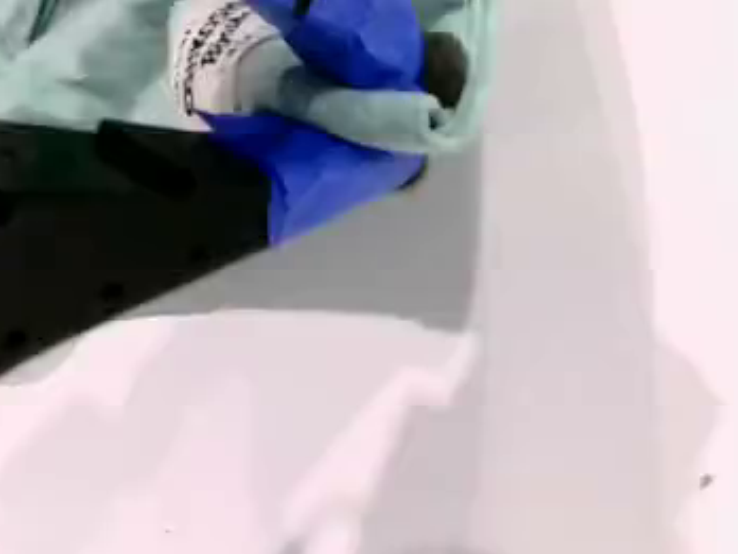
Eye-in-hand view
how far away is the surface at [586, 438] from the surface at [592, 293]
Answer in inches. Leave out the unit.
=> 0.9
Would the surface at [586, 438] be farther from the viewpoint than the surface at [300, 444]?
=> No
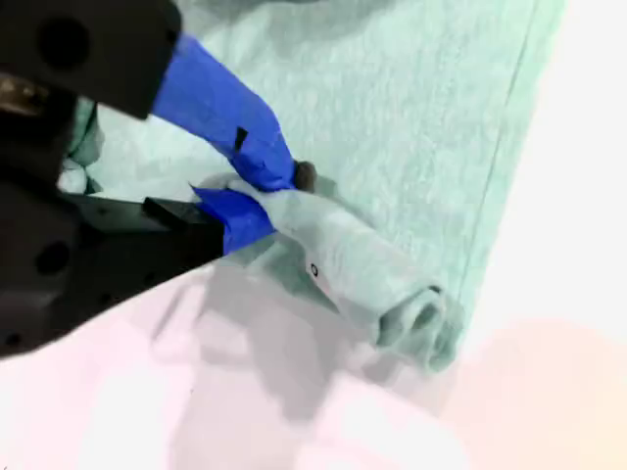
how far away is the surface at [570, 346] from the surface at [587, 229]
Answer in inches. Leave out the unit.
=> 1.0
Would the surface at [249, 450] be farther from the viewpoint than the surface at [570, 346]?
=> Yes
